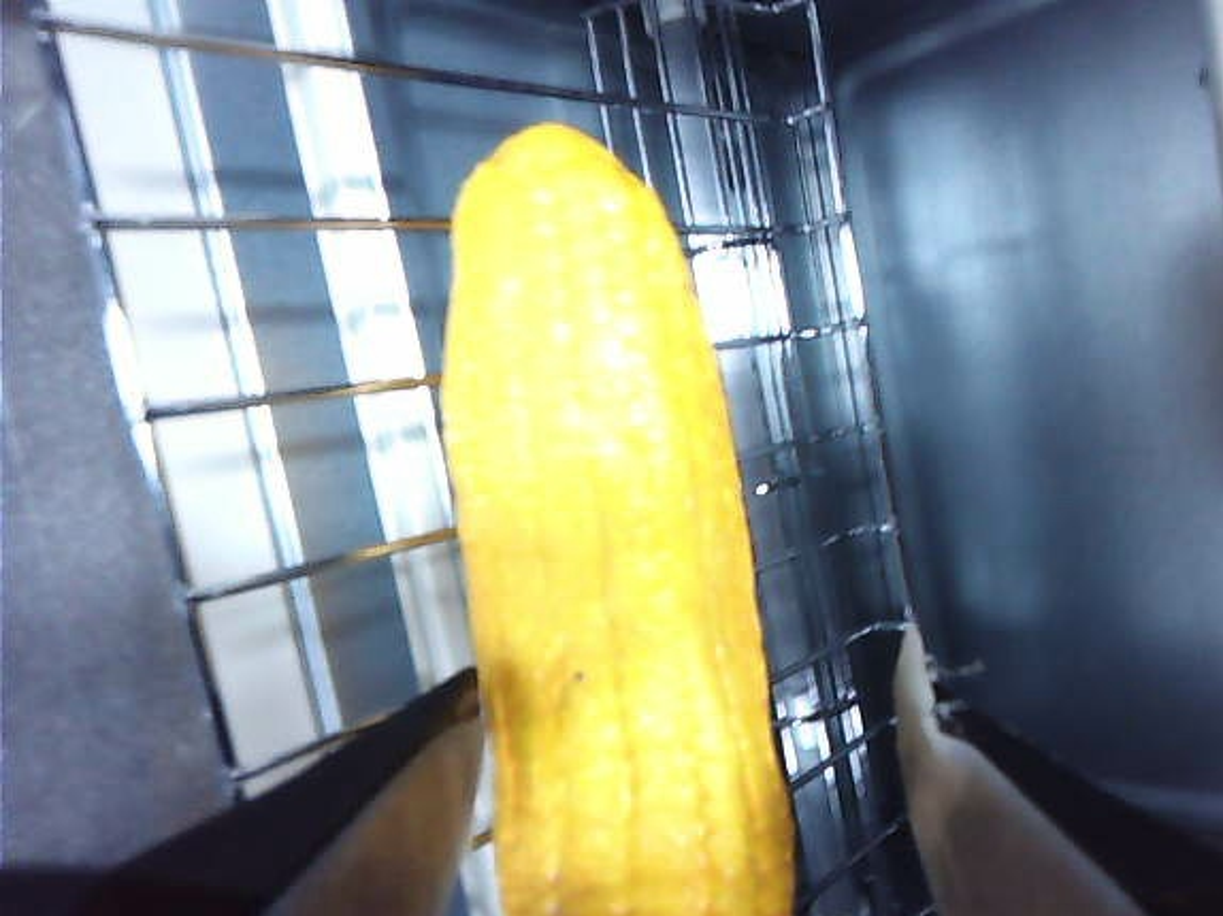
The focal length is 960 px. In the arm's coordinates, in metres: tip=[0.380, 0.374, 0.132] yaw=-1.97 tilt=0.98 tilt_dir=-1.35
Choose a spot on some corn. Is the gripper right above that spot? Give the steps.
Corn: at (608, 599)
Spot straight below the gripper: (698, 693)
Gap right in the picture ≈ -0.014 m
Gap up in the picture ≈ 0.013 m
Picture right, in the arm's axes = (cos(yaw), sin(yaw)) = (cos(-1.97), sin(-1.97)) = (-0.389, -0.921)
Picture up, in the arm's axes = (-sin(yaw), cos(yaw)) = (0.921, -0.389)
Move = gap right × picture right + gap up × picture up = -0.014 × (-0.389, -0.921) + 0.013 × (0.921, -0.389) = (0.017, 0.008) m
New position = tip + move = (0.380, 0.374) + (0.017, 0.008) = (0.397, 0.382) m
Length of the move = √(0.017² + 0.008²) = 0.019 m
Lined up (within 0.02 m)? 0.019 < 0.02, so yes
